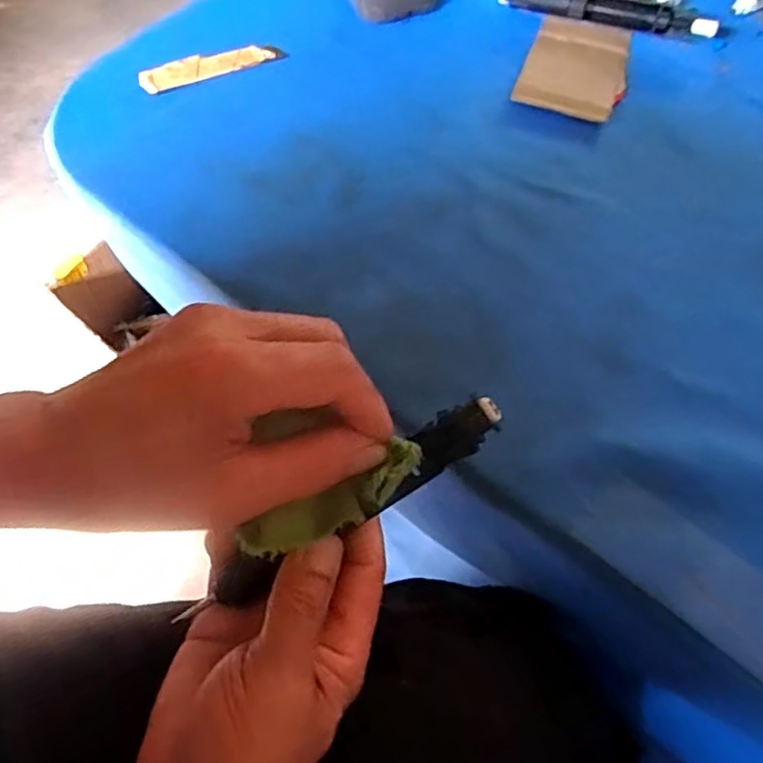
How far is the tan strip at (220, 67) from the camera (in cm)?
49.3
